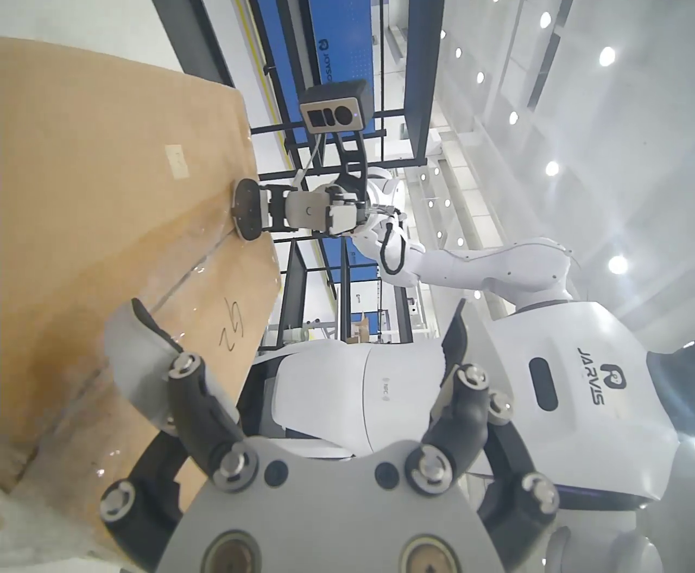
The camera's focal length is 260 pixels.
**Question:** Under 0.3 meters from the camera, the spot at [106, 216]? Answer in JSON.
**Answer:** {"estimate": true}

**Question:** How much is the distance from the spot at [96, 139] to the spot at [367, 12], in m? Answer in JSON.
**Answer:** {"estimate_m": 2.880}

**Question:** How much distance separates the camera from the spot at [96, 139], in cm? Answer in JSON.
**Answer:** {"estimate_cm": 10.4}

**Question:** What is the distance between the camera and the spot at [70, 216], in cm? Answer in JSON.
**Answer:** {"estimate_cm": 9.3}

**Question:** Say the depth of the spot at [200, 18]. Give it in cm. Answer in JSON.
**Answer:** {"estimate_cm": 75.7}

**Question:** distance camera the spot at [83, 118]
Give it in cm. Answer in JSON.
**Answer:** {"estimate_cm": 9.8}

